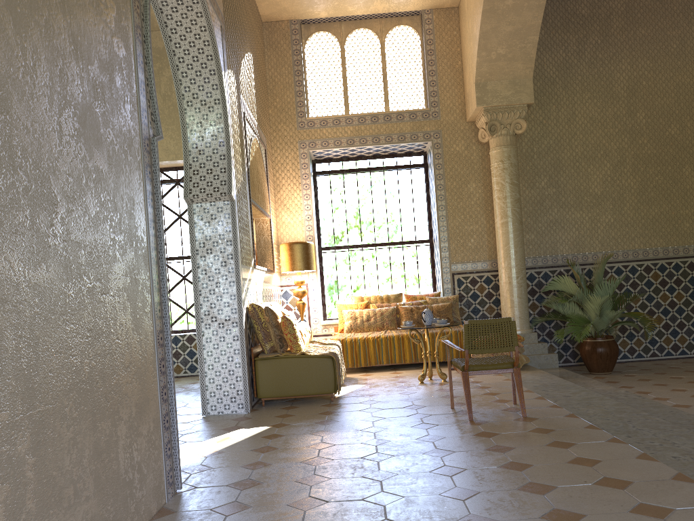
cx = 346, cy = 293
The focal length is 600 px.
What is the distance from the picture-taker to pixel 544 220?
13643mm

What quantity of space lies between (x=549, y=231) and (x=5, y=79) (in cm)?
1236

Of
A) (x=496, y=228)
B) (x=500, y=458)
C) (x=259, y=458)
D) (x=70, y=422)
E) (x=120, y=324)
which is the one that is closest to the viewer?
(x=70, y=422)

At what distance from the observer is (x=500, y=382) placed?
9.89m

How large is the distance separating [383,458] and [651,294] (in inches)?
405

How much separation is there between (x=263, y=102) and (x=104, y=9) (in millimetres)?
8763

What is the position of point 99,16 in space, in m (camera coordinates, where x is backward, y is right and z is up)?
(-4.31, -1.77, 1.99)

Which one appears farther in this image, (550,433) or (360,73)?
(360,73)

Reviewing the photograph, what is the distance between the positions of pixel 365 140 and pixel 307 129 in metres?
1.36

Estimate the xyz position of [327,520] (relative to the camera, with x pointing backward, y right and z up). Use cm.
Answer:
(-432, -14, -163)

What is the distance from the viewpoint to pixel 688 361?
13181 mm

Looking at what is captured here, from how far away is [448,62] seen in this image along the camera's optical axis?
13.7m

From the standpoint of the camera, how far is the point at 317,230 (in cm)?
1467

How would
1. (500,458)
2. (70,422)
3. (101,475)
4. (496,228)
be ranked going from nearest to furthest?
(70,422)
(101,475)
(500,458)
(496,228)

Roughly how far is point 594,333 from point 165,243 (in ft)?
33.6

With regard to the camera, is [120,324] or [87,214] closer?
[87,214]

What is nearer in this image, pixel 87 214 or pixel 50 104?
pixel 50 104

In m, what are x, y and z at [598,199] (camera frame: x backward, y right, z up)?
(-13.64, 5.72, 2.14)

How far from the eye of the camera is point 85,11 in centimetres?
406

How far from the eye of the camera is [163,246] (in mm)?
5264

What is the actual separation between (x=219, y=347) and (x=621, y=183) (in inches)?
394

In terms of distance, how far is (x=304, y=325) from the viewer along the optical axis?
10.9 meters

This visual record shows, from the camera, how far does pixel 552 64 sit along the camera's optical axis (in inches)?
538
